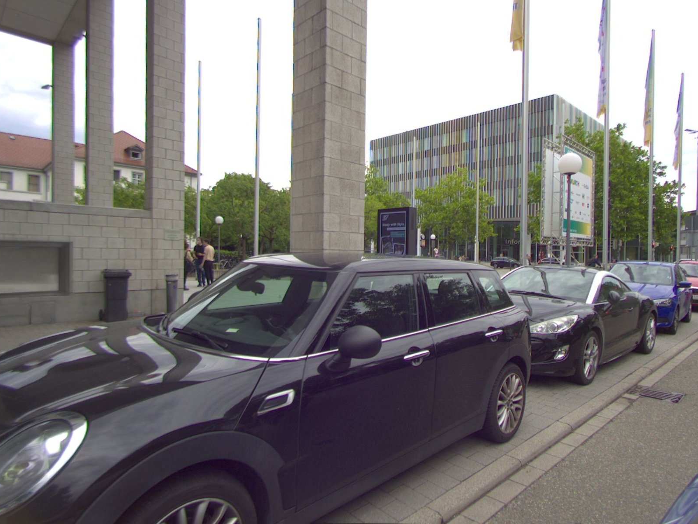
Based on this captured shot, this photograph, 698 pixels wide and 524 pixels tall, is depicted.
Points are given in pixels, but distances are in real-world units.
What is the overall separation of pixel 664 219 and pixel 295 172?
112 ft

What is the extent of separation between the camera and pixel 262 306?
3.57 m

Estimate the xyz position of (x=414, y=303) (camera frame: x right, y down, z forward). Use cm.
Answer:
(61, 37, 400)

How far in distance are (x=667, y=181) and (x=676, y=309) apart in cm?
2656

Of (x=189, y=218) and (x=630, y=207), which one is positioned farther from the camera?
(x=630, y=207)

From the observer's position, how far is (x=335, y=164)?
4.93m

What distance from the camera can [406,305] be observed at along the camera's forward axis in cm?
406

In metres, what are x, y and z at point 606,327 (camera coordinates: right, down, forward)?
(3.34, 0.81, 5.50)

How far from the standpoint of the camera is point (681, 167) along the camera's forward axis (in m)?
19.7

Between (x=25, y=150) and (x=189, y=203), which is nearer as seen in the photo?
(x=189, y=203)

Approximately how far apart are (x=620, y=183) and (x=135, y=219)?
34.8 m

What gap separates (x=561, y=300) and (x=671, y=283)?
559 cm

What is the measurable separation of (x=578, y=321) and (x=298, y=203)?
3.52 meters

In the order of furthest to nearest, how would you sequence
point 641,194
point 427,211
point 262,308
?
point 427,211, point 641,194, point 262,308

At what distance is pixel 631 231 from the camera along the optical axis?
30.3 meters

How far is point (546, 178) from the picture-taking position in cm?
1479

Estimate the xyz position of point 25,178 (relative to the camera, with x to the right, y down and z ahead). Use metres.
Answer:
(-41.31, -10.28, 57.01)

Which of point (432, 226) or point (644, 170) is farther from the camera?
point (432, 226)

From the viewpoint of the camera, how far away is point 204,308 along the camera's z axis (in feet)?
10.7

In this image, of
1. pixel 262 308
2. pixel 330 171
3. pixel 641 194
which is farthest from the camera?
pixel 641 194

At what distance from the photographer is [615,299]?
17.9ft

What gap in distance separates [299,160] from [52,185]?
1607cm

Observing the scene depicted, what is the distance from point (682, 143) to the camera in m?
19.7
